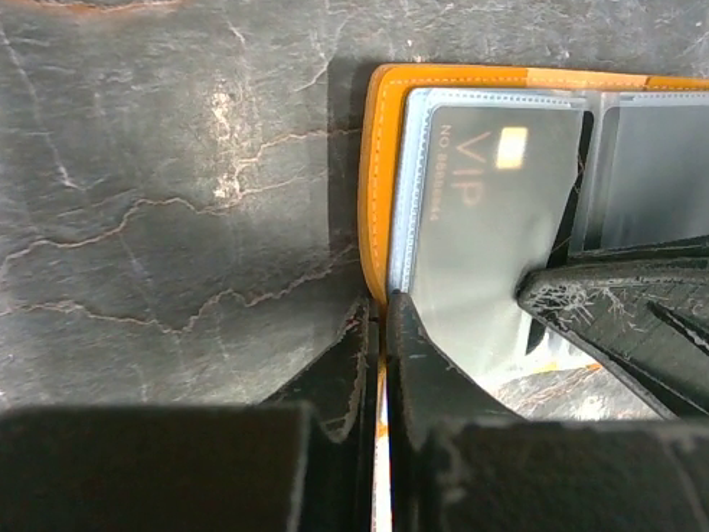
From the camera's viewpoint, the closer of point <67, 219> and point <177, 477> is point <177, 477>.
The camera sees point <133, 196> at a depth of 0.12 meters.
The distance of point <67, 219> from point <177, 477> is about 0.09 meters.
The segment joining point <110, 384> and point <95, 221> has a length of 0.04 meters.
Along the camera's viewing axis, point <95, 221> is 0.11 meters out.
